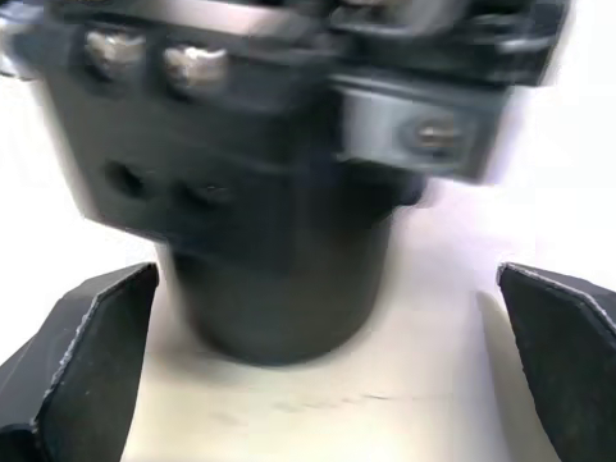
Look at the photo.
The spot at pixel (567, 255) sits 11.5 cm from the camera.
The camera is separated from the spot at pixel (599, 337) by 6.9 cm.
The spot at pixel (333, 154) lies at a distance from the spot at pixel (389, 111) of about 0.9 cm.
